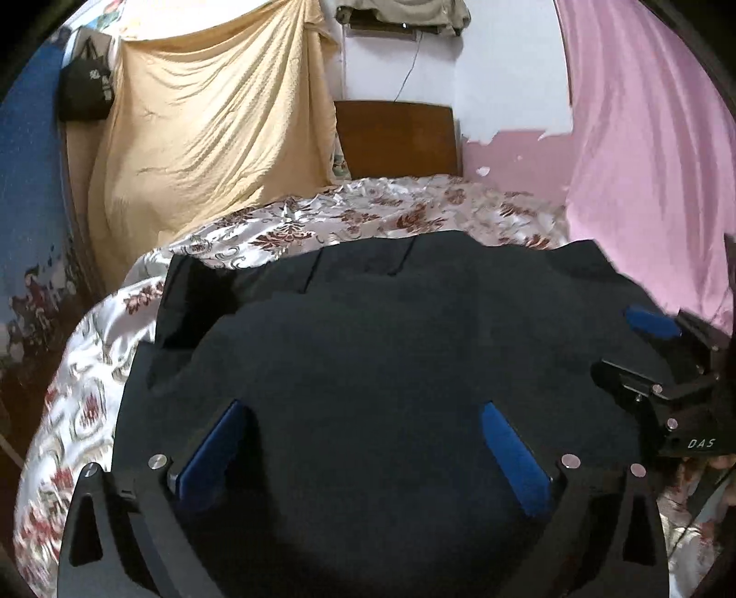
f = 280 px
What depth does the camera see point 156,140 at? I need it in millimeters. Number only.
747
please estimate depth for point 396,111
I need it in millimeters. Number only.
1257
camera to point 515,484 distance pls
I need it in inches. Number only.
2.9
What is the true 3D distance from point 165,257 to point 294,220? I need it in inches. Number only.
18.1
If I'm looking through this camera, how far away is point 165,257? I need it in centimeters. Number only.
43.9
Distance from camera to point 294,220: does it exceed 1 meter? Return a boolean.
False
